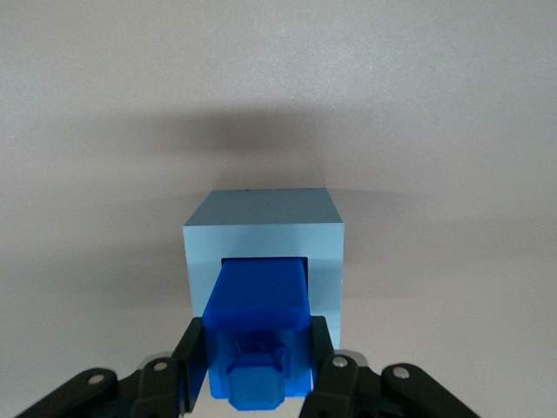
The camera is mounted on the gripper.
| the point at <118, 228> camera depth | 27.1 centimetres |
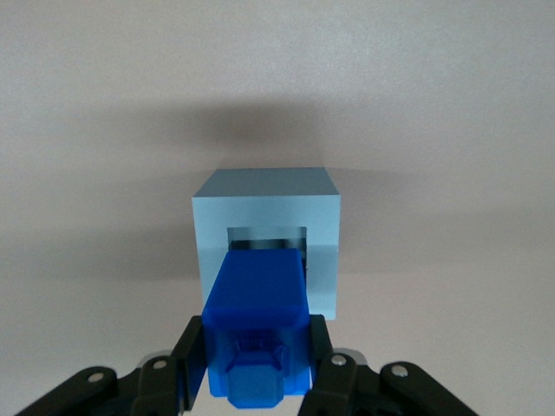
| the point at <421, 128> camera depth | 26.6 centimetres |
